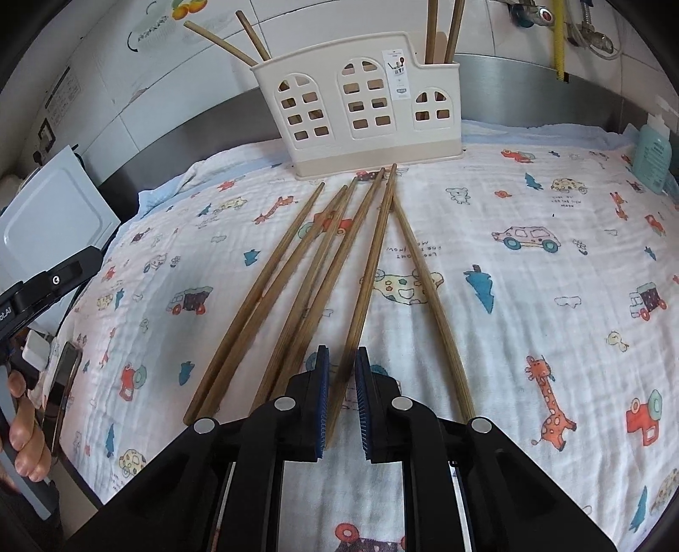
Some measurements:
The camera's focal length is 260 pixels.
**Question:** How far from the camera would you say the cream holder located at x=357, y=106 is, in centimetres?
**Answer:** 19.7

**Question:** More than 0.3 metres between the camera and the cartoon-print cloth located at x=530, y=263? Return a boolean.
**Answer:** False

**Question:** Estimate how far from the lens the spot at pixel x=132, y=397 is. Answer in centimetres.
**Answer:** 14.9

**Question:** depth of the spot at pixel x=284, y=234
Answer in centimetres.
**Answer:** 21.5

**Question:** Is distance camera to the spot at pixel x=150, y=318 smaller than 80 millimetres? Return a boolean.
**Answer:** False

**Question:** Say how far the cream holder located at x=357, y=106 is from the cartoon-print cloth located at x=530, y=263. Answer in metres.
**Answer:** 0.196

